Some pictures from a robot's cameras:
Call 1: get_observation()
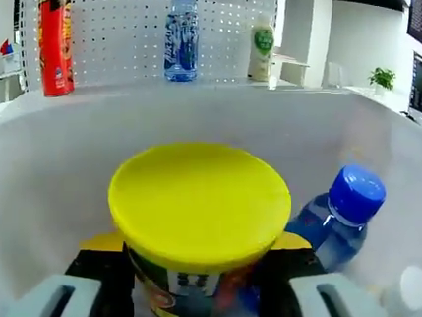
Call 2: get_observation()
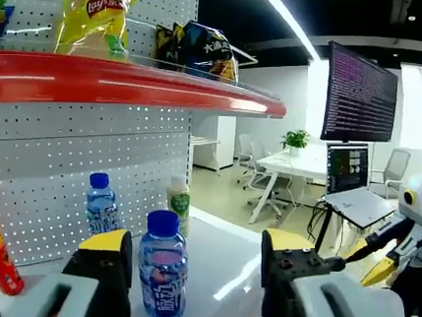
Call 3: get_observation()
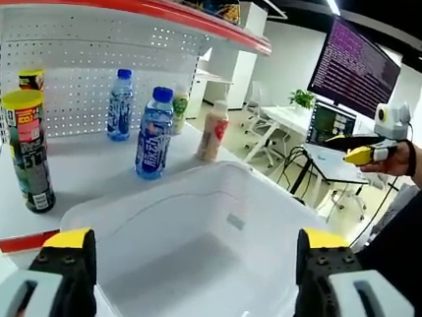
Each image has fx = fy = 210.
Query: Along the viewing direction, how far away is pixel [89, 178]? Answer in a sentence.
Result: In camera coordinates, pixel [89, 178] has a depth of 39.9 centimetres.
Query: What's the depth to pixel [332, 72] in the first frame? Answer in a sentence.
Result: The scene depth at pixel [332, 72] in the first frame is 254.8 centimetres.
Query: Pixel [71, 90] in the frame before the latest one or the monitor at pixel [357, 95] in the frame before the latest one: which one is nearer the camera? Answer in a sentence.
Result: Comparing pixel [71, 90] in the frame before the latest one with the monitor at pixel [357, 95] in the frame before the latest one, the nearer to the camera is pixel [71, 90] in the frame before the latest one.
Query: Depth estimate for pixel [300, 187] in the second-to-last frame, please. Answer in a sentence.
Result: From where the picture was taken, pixel [300, 187] in the second-to-last frame is about 283.4 centimetres away.
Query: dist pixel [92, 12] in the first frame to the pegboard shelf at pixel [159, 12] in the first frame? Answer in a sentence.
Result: A string stretched from pixel [92, 12] in the first frame to the pegboard shelf at pixel [159, 12] in the first frame would measure 15.7 centimetres.
